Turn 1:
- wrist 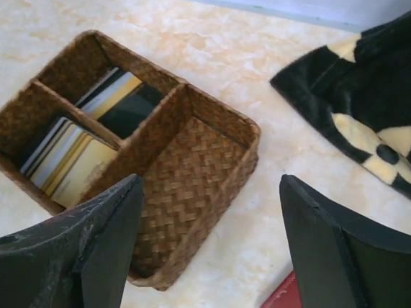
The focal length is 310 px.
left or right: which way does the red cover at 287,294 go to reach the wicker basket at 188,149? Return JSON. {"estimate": "left"}
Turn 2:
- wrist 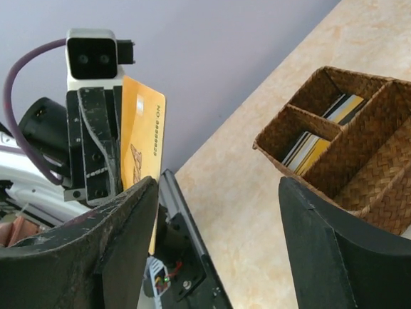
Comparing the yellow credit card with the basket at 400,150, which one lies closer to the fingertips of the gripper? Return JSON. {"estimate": "yellow credit card"}
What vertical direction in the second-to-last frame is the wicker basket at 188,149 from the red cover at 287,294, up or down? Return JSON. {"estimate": "up"}
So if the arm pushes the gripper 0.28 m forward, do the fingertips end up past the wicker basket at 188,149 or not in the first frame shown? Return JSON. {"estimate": true}
